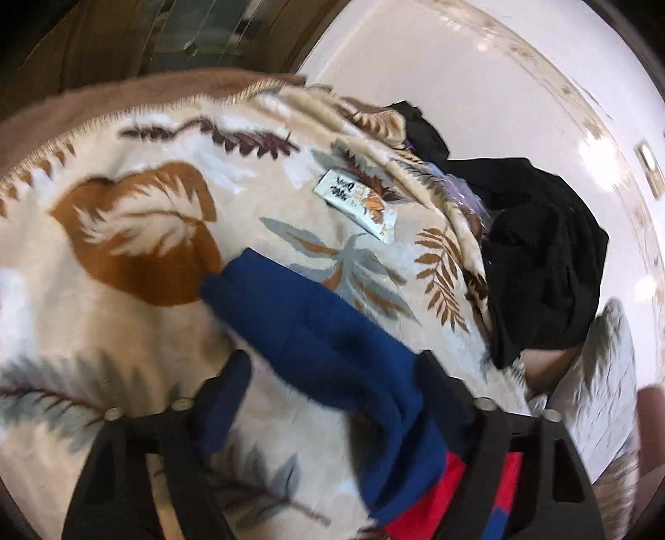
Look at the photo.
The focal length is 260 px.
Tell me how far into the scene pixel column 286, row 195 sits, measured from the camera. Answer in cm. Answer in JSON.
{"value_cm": 23.3}
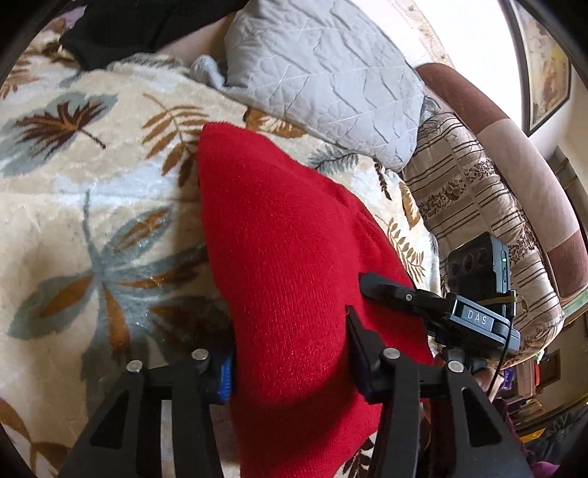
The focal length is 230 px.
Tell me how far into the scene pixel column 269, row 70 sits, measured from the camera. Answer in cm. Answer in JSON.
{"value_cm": 23.0}
